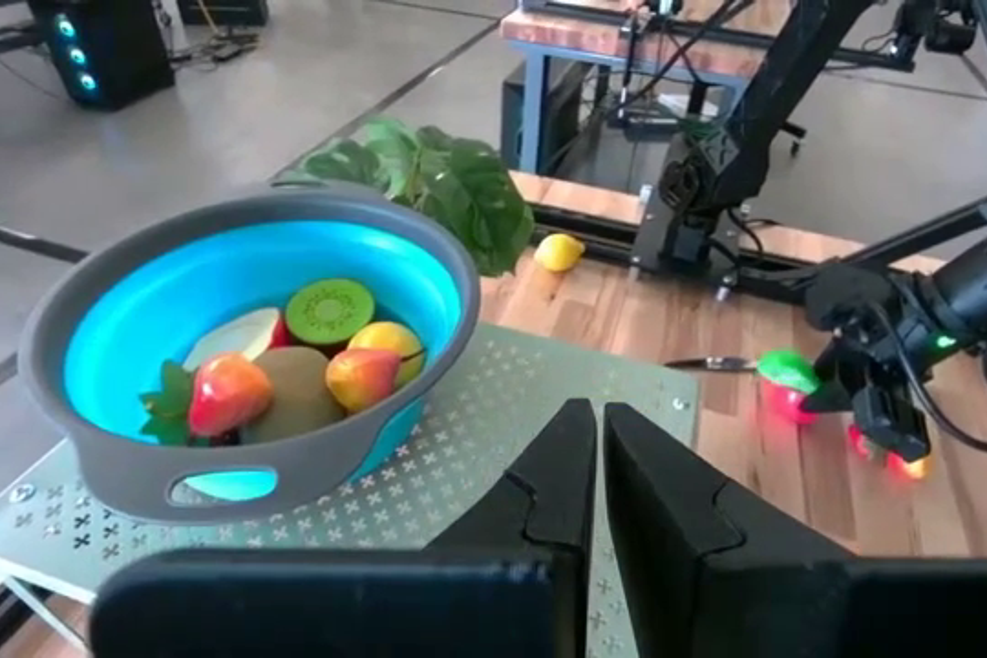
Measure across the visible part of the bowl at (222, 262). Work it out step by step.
Actual size ≈ 18.8 cm
Edges: (72, 439), (464, 251)
Size in the image = √((464 − 72)² + (439 − 251)²) = 435 px
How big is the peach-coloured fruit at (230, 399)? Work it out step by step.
Actual size ≈ 3.1 cm
Edges: (230, 353), (230, 428)
Size in the image = 428 − 353 = 75 px
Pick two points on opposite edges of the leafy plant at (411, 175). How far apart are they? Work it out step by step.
Actual size ≈ 16.5 cm
Edges: (333, 140), (533, 231)
Size in the image = √((533 − 333)² + (231 − 140)²) = 220 px
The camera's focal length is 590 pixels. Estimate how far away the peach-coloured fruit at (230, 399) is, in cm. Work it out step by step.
Distance = focal length × actual size ÷ size in the image = 590 × 3.1 ÷ 75 = 24.4 cm
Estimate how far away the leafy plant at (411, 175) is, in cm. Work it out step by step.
Distance = focal length × actual size ÷ size in the image = 590 × 16.5 ÷ 220 = 44.2 cm
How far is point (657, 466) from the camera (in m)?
0.078
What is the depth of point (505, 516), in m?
0.065
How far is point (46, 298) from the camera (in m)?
0.267
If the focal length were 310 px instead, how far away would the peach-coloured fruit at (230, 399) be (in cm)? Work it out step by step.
Distance = focal length × actual size ÷ size in the image = 310 × 3.1 ÷ 75 = 12.8 cm
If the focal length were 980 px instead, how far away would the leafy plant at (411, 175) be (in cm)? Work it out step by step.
Distance = focal length × actual size ÷ size in the image = 980 × 16.5 ÷ 220 = 73.5 cm
